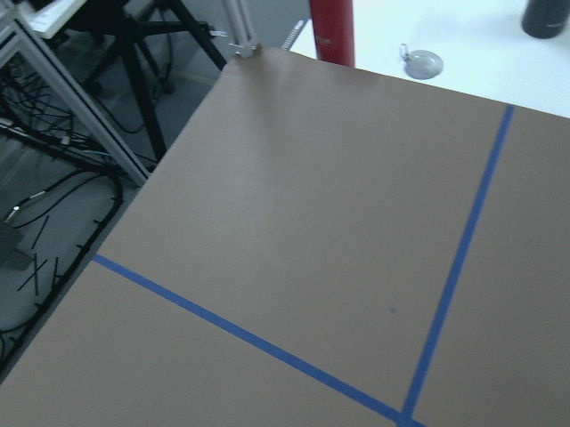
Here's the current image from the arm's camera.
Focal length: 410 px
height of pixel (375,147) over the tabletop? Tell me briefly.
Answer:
Relative to the tabletop, the height of pixel (375,147) is 0.0 cm.
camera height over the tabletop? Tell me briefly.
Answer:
The lens's height over the tabletop is 43.7 cm.
